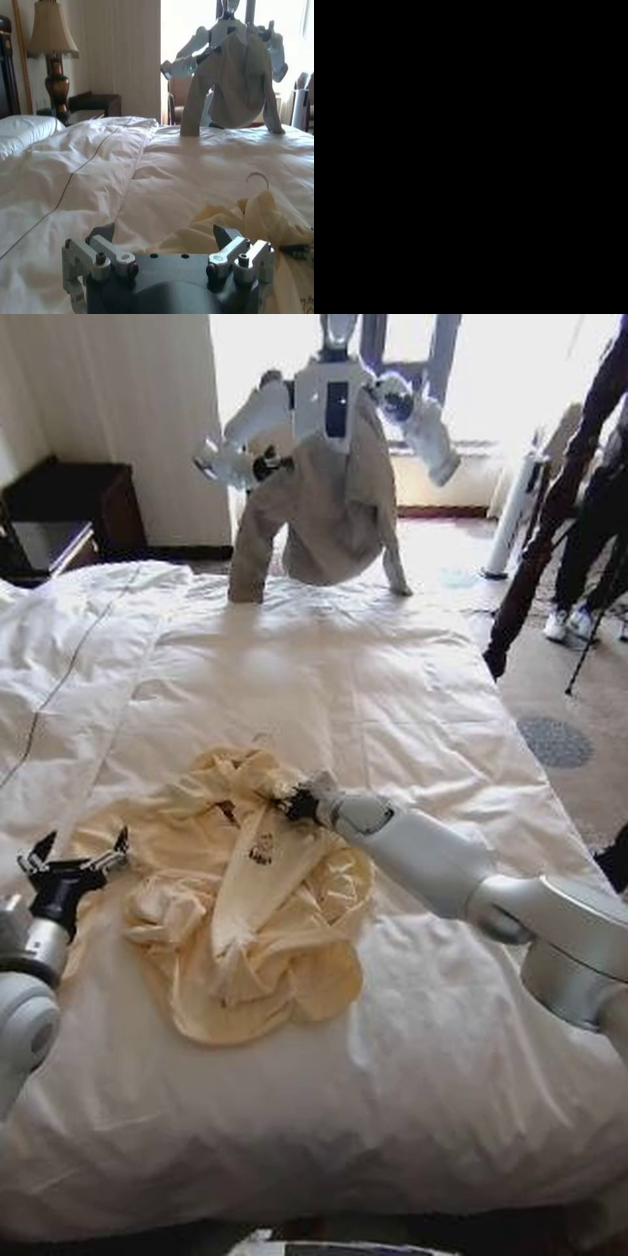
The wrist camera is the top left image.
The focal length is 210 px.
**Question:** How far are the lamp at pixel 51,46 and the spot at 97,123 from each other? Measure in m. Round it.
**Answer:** 0.86 metres

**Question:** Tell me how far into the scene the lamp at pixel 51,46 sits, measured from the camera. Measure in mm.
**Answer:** 1767 millimetres

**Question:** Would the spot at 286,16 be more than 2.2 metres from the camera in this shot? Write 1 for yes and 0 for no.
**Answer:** 1

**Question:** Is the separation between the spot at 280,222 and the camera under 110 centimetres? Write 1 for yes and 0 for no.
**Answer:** 1

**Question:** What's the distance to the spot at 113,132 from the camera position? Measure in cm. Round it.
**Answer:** 115 centimetres

